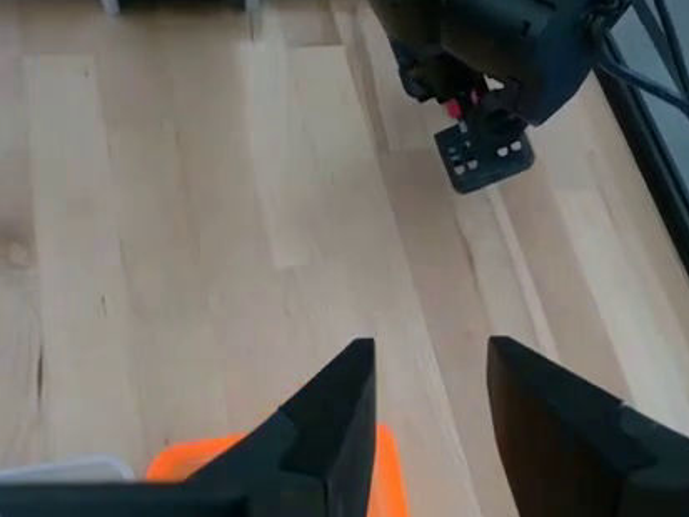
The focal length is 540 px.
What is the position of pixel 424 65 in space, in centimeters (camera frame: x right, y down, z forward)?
(4.8, -11.5, 32.2)

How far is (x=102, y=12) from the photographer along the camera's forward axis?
427 millimetres

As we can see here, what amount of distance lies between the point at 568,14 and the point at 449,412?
0.25m

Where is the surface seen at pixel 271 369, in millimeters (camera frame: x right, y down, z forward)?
(-46, 71, 347)

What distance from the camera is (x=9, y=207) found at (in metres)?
0.36

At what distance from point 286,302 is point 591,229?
256 millimetres

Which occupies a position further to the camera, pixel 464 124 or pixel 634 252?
pixel 634 252

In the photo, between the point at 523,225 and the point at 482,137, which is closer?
the point at 482,137

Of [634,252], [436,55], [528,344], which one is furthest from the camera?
[634,252]

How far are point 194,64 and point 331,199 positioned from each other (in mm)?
149

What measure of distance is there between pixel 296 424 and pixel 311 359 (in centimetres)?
28.8

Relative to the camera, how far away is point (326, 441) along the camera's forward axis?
0.06 metres

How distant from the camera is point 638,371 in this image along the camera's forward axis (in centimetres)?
39.0

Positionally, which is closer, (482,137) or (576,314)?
(482,137)

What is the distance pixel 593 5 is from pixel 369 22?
27.7cm

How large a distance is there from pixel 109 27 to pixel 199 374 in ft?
0.89

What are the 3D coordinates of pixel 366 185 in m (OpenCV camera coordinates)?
(0.017, -0.054, 0.410)

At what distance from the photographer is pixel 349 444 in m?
0.07

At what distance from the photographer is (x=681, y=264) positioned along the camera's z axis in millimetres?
433

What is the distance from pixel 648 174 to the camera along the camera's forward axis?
452mm

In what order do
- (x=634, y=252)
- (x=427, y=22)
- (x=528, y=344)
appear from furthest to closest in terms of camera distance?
(x=634, y=252)
(x=528, y=344)
(x=427, y=22)

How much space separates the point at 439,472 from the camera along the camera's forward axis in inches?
13.38

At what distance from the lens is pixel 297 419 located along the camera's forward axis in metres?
0.07
